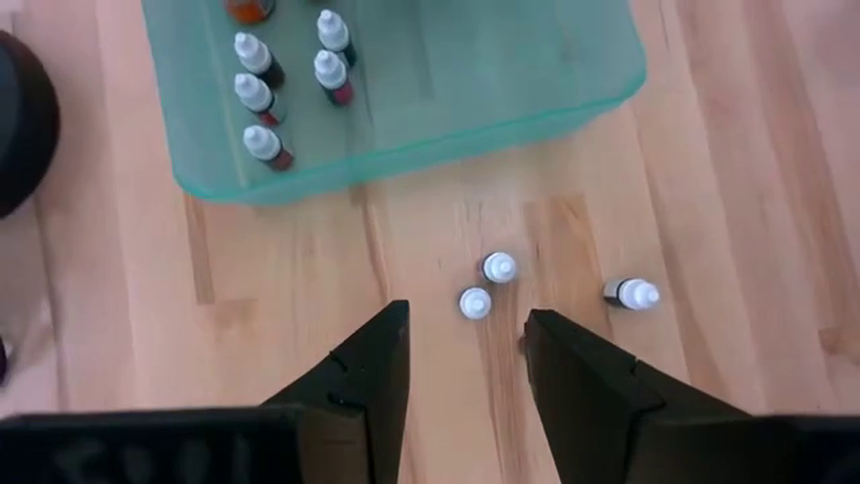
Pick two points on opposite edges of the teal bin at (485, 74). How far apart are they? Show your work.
True span ≈ 29.0 cm
Opposite edges: (161, 102), (621, 102)
Span in pixels = 621 − 161 = 460 px
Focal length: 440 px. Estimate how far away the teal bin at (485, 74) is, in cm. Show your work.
Distance = focal length × true span ÷ span in pixels = 440 × 29.0 ÷ 460 = 27.7 cm
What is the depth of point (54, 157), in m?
0.285
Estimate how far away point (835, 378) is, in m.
0.276
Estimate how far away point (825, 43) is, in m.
0.300
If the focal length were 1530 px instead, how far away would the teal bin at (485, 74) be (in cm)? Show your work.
Distance = focal length × true span ÷ span in pixels = 1530 × 29.0 ÷ 460 = 96.5 cm
